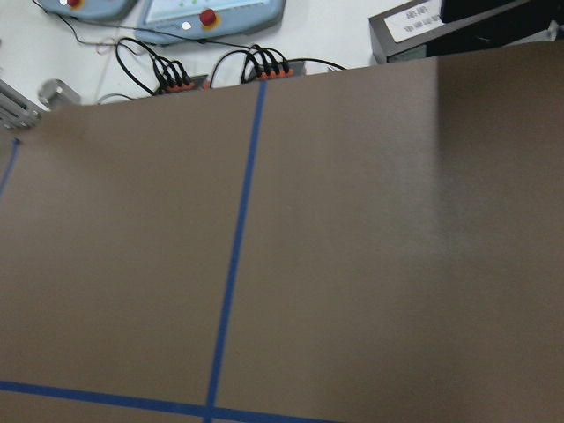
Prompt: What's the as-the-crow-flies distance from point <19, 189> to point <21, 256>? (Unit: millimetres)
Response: 90 mm

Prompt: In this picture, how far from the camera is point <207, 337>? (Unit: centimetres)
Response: 39.7 cm

